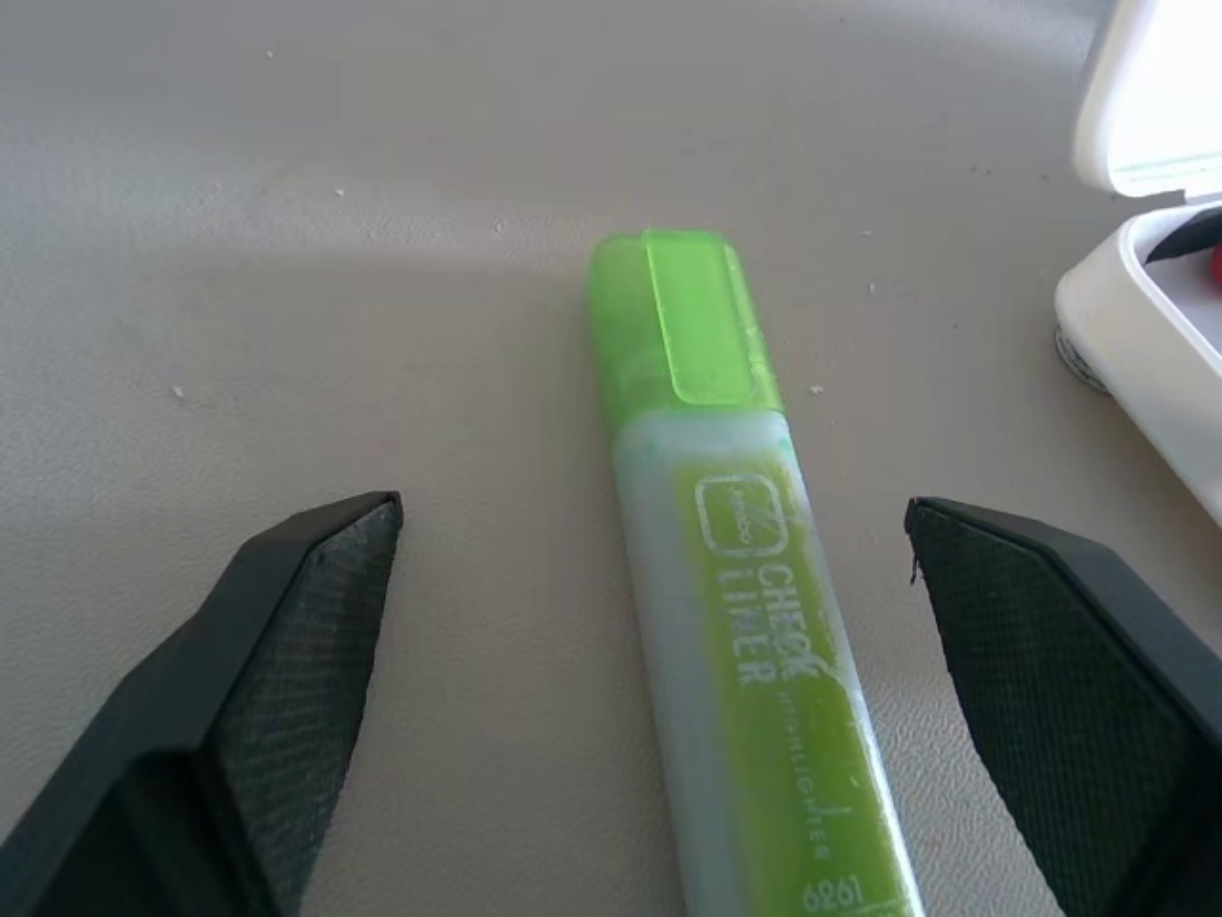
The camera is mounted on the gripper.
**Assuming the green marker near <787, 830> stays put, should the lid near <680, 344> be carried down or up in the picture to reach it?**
down

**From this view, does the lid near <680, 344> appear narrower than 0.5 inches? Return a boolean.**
false

